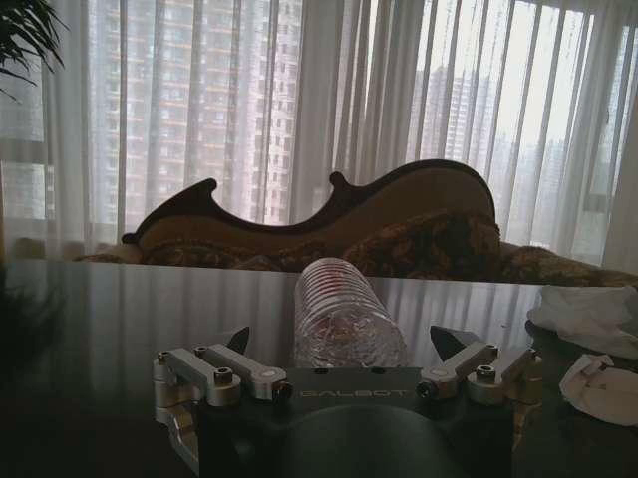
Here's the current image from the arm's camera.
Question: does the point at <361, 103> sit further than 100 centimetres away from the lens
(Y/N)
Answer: Y

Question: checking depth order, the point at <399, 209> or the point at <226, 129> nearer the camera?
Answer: the point at <399, 209>

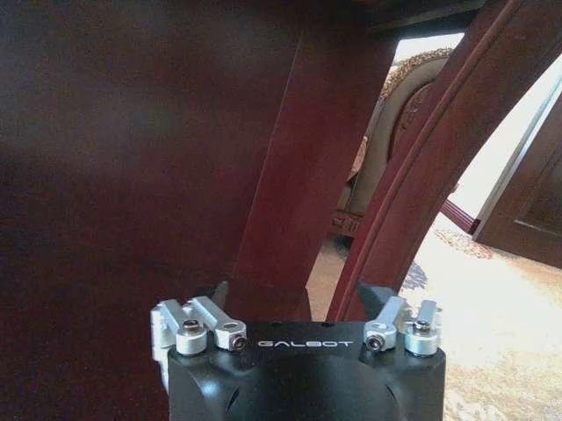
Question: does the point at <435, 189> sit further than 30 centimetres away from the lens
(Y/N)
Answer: Y

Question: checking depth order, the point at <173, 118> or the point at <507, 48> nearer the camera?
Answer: the point at <507, 48>

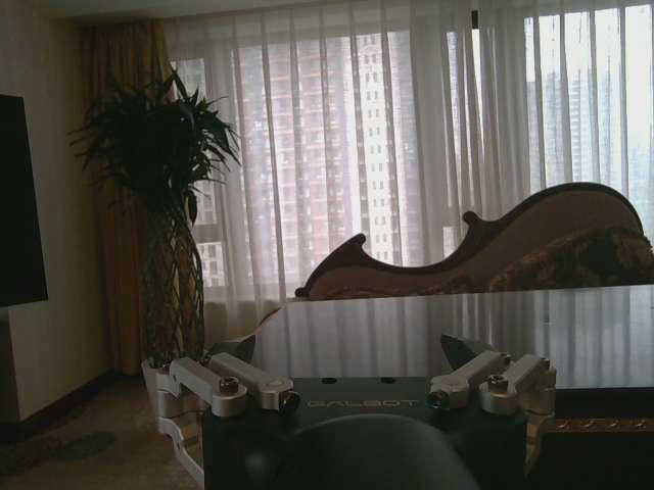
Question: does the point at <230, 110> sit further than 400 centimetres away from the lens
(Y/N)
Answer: N

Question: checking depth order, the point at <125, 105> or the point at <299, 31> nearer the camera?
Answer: the point at <125, 105>

